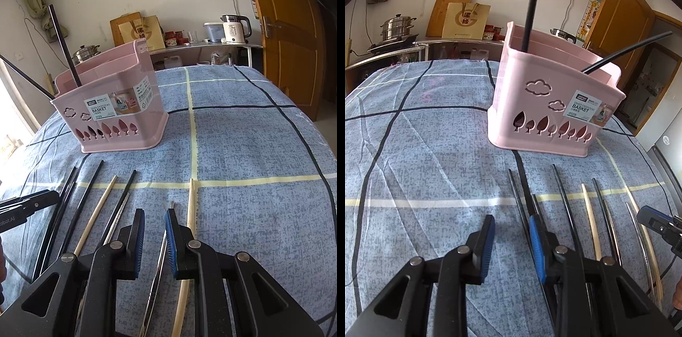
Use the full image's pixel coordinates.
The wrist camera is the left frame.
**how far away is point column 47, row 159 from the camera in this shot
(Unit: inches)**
Point column 47, row 159 sits 10.6 inches from the camera.

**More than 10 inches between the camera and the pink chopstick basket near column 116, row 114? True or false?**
false

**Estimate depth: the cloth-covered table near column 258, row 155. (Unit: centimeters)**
The camera sees the cloth-covered table near column 258, row 155 at a depth of 16.6 centimeters.

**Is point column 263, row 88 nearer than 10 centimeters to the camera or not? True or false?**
false

